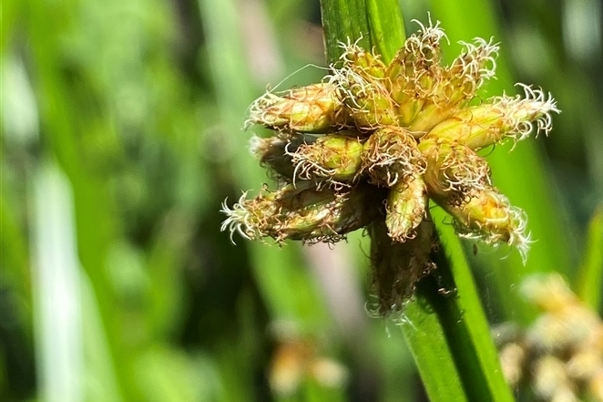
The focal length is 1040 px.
Let me know the depth of the spot at pixel (337,91). Measure in millimetres. No need to be exact. Number only.
85

How much distance lies between the yellow-brown bud seen at (301,213) and the brown dried floret seen at (390,155), point to point (millimetres)? No need to be exact. Number only.
9

How far does the brown dried floret seen at (390,155) lie from the point of view of this shot (millimetres)? No need to be exact. Number only.
81

For this image, determine the depth of the spot at pixel (413,261). Measure in millimetres. No need to be exact. Number only.
82

Estimate how far the spot at pixel (413,261) lies from the spot at pixel (323,178) in the physical scene. Measure in millimetres. No need to be exact. Number only.
10

Camera distance of the yellow-brown bud seen at (301,213) (millimetres)? No need to be exact. Number only.
84

